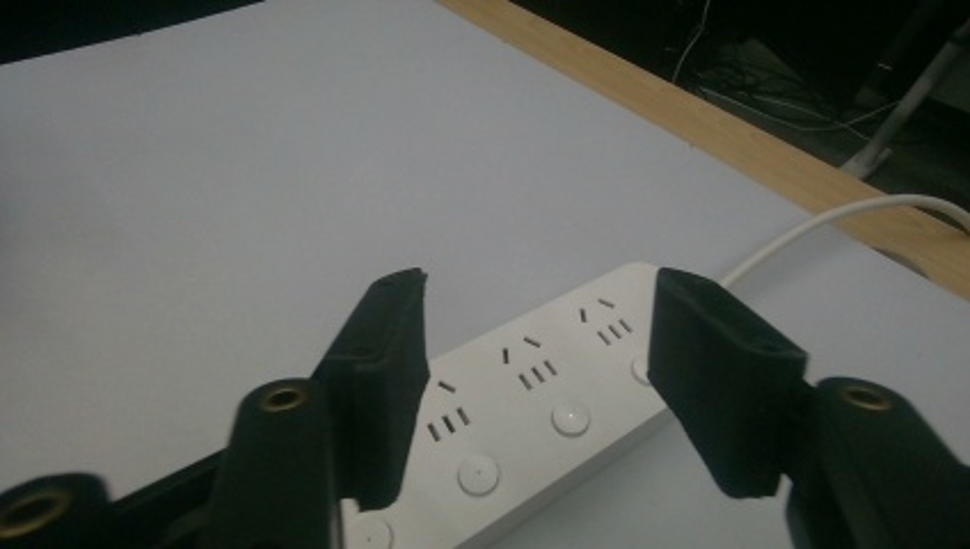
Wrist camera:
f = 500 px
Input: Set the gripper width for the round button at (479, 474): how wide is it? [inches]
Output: 0.6 in
